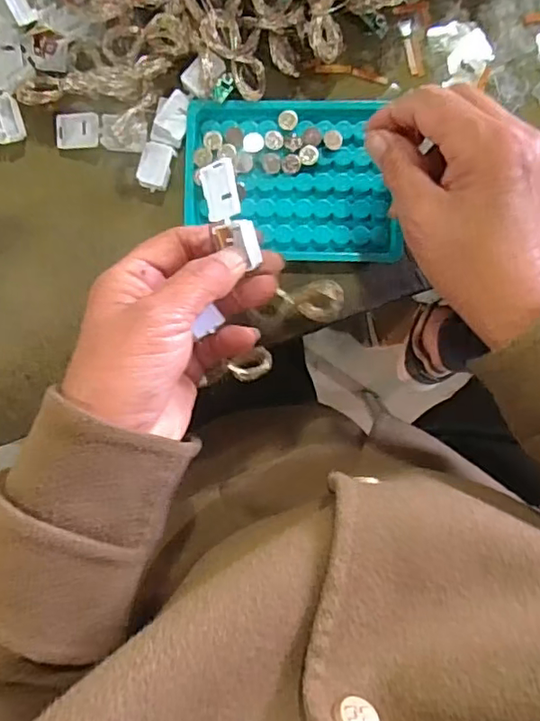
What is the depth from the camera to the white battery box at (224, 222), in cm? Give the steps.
Edges: (212, 162), (250, 271)
Physical size across the view ~ 5.7 cm
Size in pixels = sqrt((250 - 212)**2 + (271 - 162)**2) = 115 px
Focal length ~ 550 px
Depth = focal length * physical size / size in pixels = 550 * 5.7 / 115 = 27.3 cm
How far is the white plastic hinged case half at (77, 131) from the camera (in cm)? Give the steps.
Edges: (55, 130), (99, 130)
Physical size across the view ~ 2.7 cm
Size in pixels = 99 - 55 = 44 px
Depth = focal length * physical size / size in pixels = 550 * 2.7 / 44 = 33.8 cm
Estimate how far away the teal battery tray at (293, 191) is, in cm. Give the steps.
Edges: (183, 197), (390, 197)
Physical size across the view ~ 12.4 cm
Size in pixels = 390 - 183 = 207 px
Depth = focal length * physical size / size in pixels = 550 * 12.4 / 207 = 32.9 cm
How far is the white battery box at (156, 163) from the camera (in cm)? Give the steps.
Edges: (163, 143), (150, 191)
Physical size across the view ~ 3.0 cm
Size in pixels = sqrt((163 - 150)**2 + (191 - 143)**2) = 50 px
Depth = focal length * physical size / size in pixels = 550 * 3.0 / 50 = 33.0 cm
